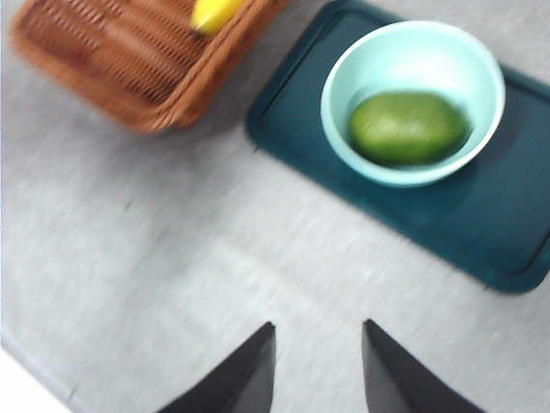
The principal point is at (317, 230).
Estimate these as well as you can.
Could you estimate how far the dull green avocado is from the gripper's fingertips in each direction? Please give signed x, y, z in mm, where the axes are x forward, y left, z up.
(179, -61, 101)
